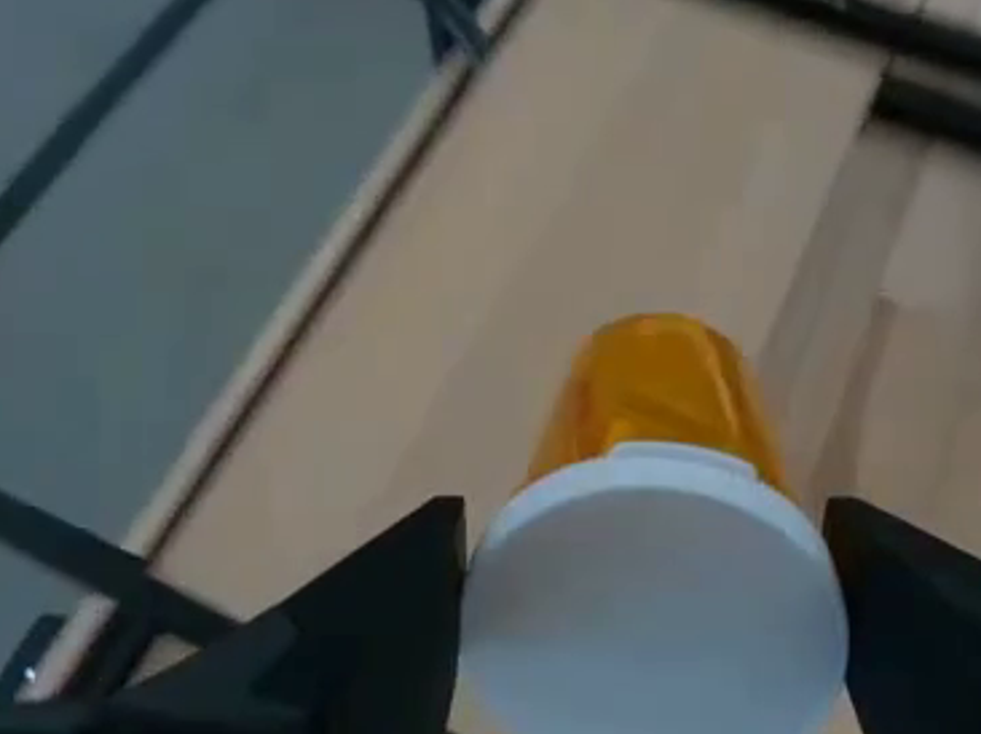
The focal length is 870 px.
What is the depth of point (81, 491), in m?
1.279
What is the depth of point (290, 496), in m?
0.375
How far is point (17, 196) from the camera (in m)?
1.501
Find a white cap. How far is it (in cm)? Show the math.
Position in the image: (658, 628)
Edge pixels: (465, 617), (845, 617)
Size in the image = 845 - 465 = 380 px
Real size ≈ 4.2 cm
Distance = focal length * real size / size in the image = 870 * 4.2 / 380 = 9.6 cm
